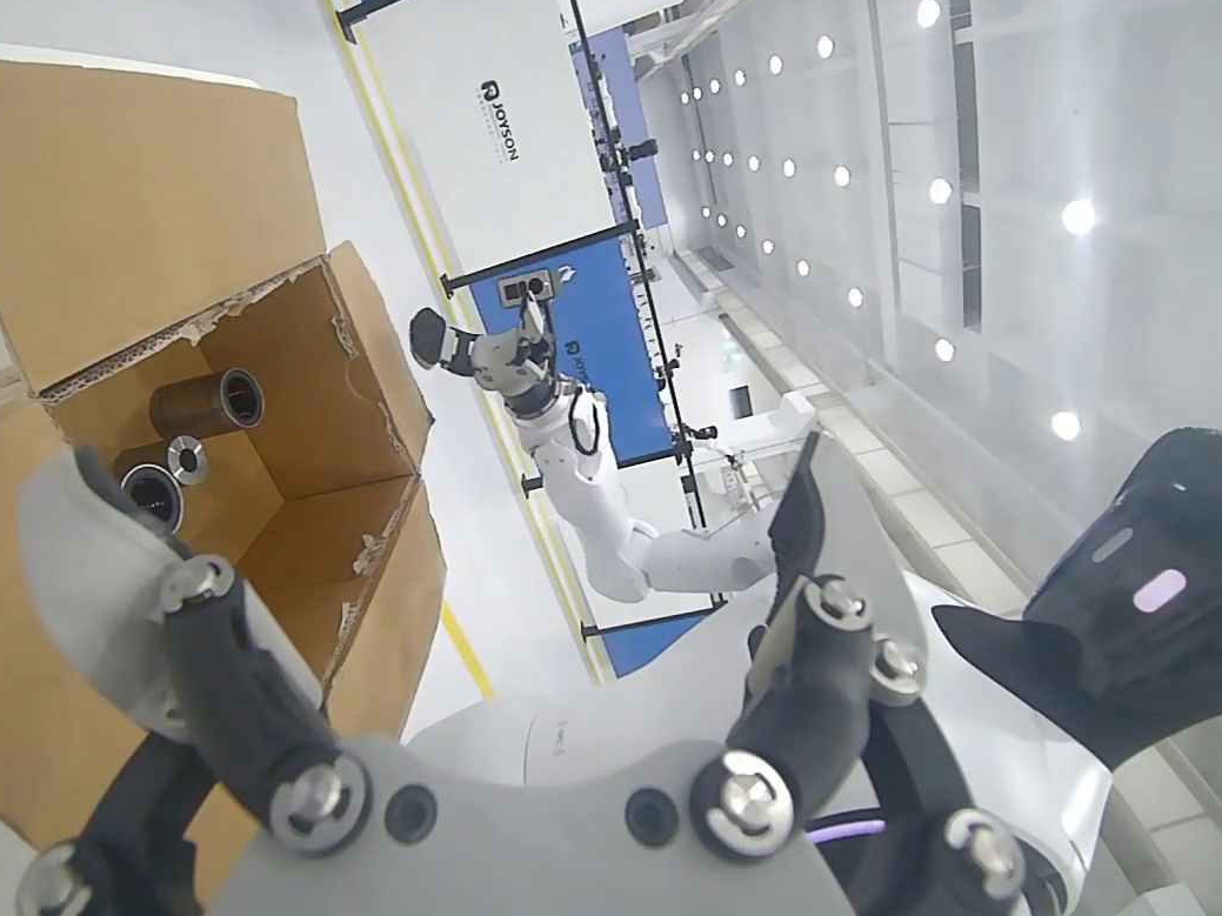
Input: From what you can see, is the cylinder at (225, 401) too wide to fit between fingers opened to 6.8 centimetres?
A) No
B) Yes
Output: A)
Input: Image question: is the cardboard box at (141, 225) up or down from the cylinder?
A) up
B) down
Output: A)
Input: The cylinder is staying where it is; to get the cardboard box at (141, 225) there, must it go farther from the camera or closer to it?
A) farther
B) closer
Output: A)
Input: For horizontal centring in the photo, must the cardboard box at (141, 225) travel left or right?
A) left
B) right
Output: B)
